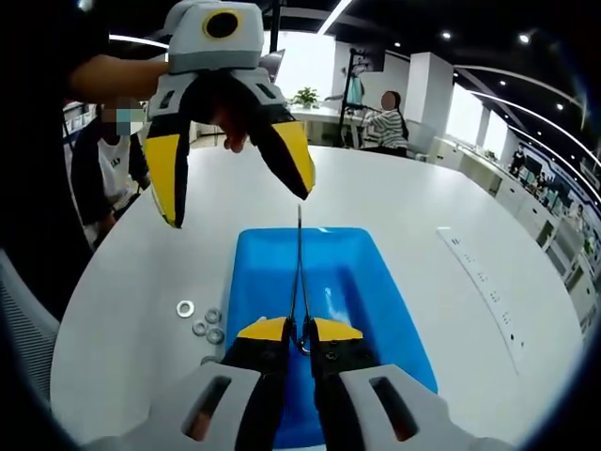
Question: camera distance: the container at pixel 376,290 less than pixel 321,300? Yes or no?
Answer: yes

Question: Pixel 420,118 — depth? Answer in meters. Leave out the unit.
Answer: 2.852

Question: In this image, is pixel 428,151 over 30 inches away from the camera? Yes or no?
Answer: yes

